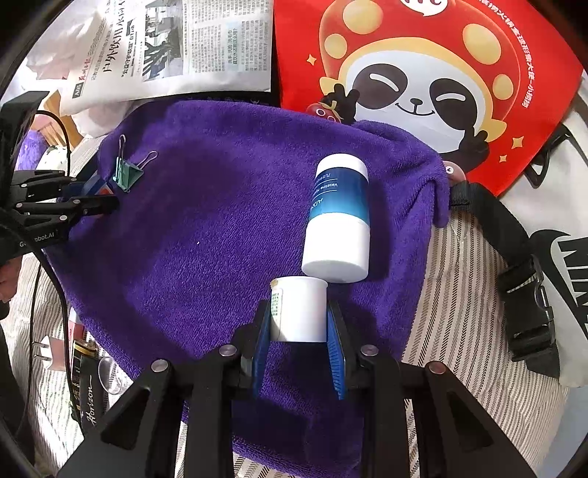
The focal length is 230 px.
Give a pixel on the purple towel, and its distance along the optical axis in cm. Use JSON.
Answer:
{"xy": [206, 228], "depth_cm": 14.7}

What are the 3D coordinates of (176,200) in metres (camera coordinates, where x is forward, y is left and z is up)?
(0.158, 0.097, 0.039)

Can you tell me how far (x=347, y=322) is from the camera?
0.095 meters

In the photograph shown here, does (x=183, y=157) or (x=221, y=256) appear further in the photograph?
(x=183, y=157)

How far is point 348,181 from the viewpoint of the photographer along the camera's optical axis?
120 mm

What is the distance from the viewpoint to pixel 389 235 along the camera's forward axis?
0.140 m

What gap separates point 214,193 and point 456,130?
7.50 inches

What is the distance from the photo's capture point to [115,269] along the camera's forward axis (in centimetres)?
13.3

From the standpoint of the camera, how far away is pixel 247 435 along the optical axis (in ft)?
0.294

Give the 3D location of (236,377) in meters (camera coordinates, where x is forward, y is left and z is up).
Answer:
(0.066, 0.021, -0.043)

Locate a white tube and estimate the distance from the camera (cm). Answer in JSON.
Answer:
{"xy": [298, 309], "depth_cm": 9.8}

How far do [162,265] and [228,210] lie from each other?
0.201 feet

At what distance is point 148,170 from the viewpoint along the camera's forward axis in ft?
0.577

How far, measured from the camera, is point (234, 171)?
0.168m

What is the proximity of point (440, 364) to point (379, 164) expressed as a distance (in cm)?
13.3

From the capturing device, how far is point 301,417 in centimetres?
9.7

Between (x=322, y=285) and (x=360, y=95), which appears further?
(x=360, y=95)

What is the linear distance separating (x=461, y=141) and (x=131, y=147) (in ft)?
1.079
